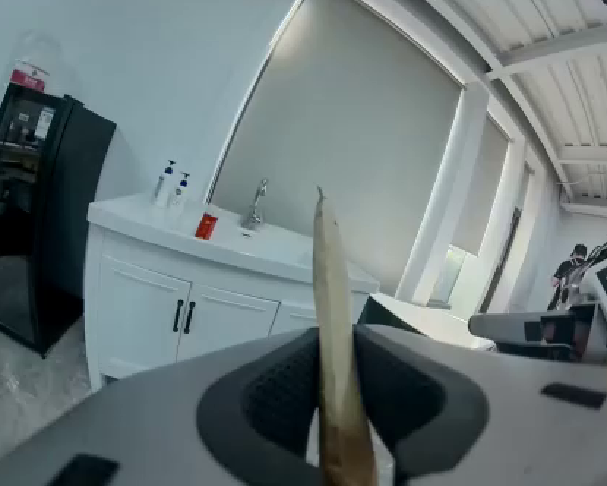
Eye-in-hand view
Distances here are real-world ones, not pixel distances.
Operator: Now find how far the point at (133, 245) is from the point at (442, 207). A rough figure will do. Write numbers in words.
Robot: one hundred eighty-eight centimetres
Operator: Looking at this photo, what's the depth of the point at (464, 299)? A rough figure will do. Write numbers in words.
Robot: two hundred eight centimetres
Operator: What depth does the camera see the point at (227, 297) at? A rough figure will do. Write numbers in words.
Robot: sixty-nine centimetres
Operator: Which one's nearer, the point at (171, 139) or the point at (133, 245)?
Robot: the point at (133, 245)
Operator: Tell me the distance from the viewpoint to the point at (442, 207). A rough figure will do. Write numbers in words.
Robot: one hundred fifty-three centimetres
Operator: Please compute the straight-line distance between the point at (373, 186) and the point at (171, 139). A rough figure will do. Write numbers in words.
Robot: one hundred twenty-four centimetres
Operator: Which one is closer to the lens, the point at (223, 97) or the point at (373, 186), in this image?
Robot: the point at (223, 97)
